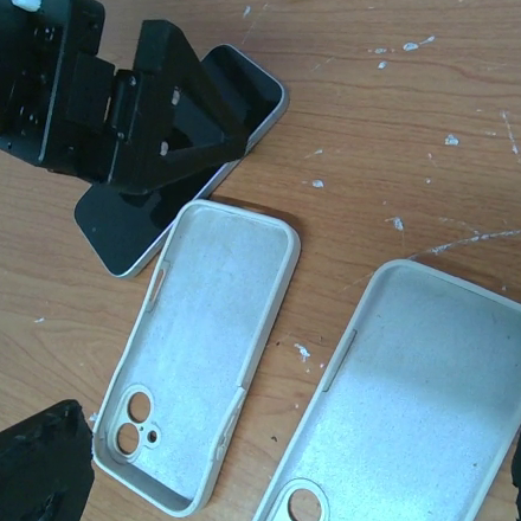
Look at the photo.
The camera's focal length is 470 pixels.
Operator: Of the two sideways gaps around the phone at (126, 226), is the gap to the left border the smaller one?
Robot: yes
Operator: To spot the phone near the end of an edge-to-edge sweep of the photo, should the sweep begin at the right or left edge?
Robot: right
